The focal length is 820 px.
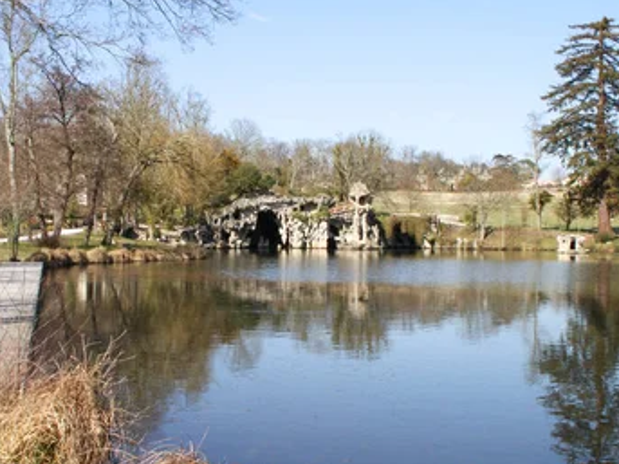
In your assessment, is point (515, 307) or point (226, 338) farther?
point (515, 307)

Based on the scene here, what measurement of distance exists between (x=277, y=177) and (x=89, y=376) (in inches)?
2394

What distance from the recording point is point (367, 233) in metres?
49.6

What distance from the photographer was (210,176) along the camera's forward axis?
141 feet

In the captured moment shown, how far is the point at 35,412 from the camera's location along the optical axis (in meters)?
5.74

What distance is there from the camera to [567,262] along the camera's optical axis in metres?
38.6

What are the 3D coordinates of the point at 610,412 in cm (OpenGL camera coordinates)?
(354, -212, -973)

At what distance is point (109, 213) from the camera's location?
3761cm

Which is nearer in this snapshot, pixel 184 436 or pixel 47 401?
pixel 47 401

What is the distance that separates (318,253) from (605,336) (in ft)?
97.9

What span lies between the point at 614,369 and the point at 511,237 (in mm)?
39863

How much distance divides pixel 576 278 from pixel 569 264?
8.74m

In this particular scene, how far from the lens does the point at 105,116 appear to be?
34.4 metres

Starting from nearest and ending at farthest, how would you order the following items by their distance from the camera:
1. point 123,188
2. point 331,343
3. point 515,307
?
1. point 331,343
2. point 515,307
3. point 123,188

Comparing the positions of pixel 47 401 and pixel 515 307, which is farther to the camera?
pixel 515 307

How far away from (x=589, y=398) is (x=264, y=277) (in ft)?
59.5

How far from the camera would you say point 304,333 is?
15265 mm

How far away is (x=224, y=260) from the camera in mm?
36375

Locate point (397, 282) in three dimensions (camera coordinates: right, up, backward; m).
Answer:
(2.86, -1.63, -26.58)

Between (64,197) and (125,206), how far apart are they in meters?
6.19

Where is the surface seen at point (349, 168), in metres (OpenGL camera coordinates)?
(2.83, 4.52, -58.44)

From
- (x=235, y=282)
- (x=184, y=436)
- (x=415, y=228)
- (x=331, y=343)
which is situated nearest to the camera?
(x=184, y=436)

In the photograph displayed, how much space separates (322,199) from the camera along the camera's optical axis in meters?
50.2
